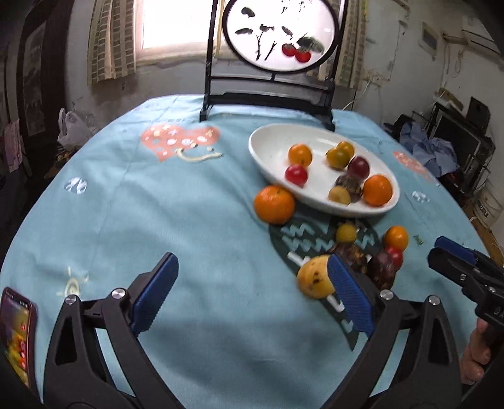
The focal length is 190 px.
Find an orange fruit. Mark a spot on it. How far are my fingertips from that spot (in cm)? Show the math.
Where the fingertips would meet: pixel (251, 249), depth ~ 13.1 cm
Orange fruit: pixel (273, 203), depth ~ 19.8 cm
Forward = object depth - fingertip depth = 19.8 - 13.1 = 6.7 cm
Right of the fingertips ~ 2.3 cm
Down from the fingertips ~ -3.0 cm
Total distance = sqrt(forward**2 + right**2 + down**2) = sqrt(6.7**2 + 2.3**2 + (-3.0)**2) = 7.7 cm
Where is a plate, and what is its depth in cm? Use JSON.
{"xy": [270, 142], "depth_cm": 33.0}
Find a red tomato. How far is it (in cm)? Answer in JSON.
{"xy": [296, 173], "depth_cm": 23.3}
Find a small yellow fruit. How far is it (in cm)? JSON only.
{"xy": [314, 283], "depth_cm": 13.6}
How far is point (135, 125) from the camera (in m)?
0.356
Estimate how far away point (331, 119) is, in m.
0.478
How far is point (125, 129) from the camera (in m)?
0.336
